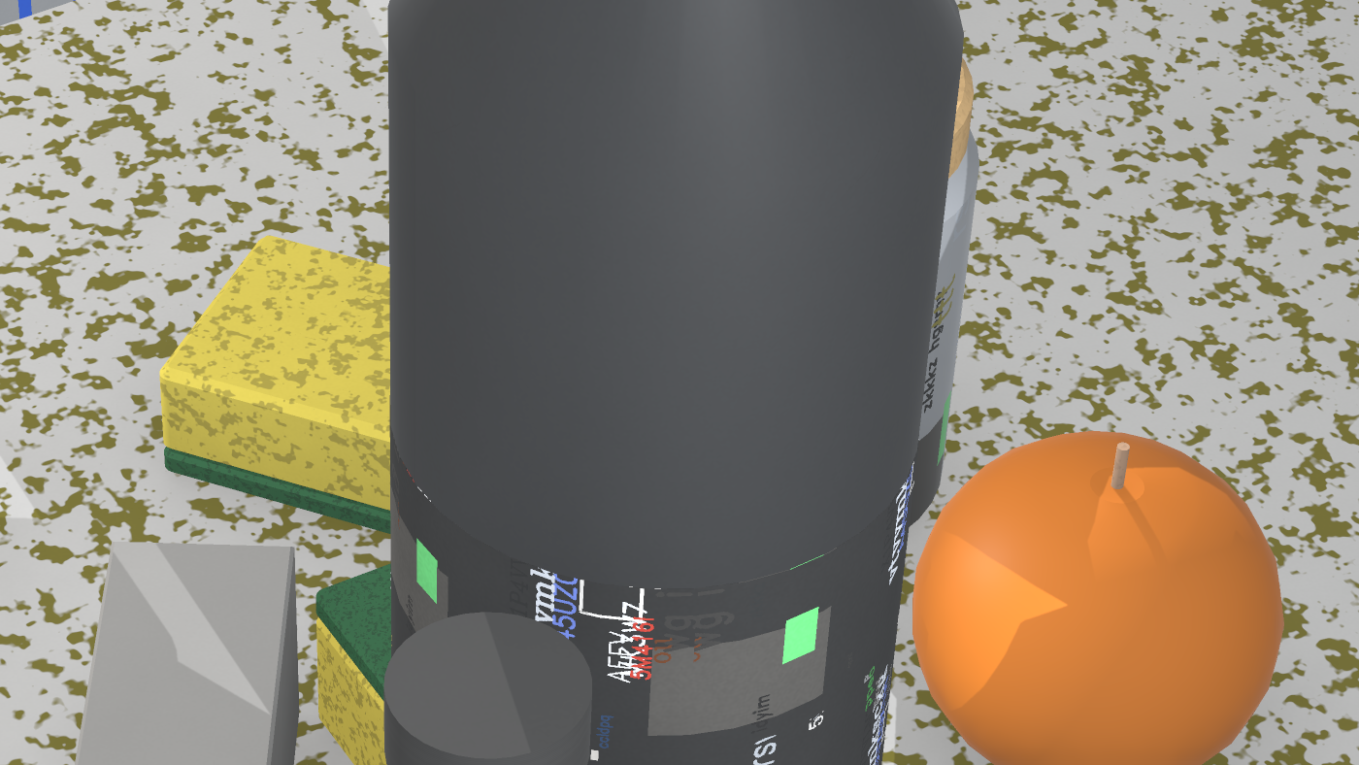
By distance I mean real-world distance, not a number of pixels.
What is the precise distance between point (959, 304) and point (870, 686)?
184mm

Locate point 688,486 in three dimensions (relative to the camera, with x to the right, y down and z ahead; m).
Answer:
(0.001, 0.016, 0.563)

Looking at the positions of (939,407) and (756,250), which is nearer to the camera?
(756,250)

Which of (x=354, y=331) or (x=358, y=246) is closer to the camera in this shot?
(x=354, y=331)

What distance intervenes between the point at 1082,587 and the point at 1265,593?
4.2 cm

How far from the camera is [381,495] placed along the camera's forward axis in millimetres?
805

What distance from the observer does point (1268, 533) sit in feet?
2.712

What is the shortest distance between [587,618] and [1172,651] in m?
0.176

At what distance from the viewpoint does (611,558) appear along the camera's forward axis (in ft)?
1.879

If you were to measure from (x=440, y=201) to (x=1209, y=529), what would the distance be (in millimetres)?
235

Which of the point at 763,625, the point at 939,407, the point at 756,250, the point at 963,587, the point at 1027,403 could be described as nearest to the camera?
the point at 756,250

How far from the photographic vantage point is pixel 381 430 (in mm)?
795

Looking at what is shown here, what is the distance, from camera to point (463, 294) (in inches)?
21.84

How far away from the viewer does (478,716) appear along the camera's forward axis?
523 millimetres

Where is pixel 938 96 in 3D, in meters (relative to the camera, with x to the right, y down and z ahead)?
(0.038, -0.043, 0.546)

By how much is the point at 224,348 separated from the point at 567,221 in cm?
29.3

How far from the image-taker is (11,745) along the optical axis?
75.8cm

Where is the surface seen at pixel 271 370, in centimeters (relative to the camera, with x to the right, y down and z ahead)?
(-9.0, -0.3, 80.8)

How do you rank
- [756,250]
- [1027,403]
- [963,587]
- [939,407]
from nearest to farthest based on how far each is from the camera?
[756,250]
[963,587]
[939,407]
[1027,403]

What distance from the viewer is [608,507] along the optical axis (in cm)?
56.6

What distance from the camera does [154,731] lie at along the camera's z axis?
2.284 feet

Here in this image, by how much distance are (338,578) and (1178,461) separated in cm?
18.7

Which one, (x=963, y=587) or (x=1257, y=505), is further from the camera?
(x=1257, y=505)
